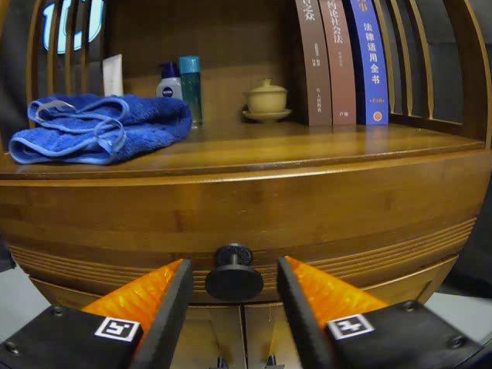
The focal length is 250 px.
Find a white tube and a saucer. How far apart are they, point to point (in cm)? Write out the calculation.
White tube: at (113, 75), depth ≈ 40.7 cm
Saucer: at (266, 118), depth ≈ 41.3 cm
Offset in the image plane ≈ 29.6 cm
Depth offset = 41.3 - 40.7 = 0.6 cm
Distance = √(offset in the image plane² + depth offset²) = √(29.6² + 0.6²) = 29.6 cm
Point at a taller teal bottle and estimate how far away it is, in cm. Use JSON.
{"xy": [191, 87], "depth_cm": 41.6}
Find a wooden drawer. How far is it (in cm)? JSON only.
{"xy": [237, 217], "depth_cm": 16.8}
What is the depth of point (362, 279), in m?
0.173
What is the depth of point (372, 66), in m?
0.303
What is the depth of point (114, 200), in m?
0.164
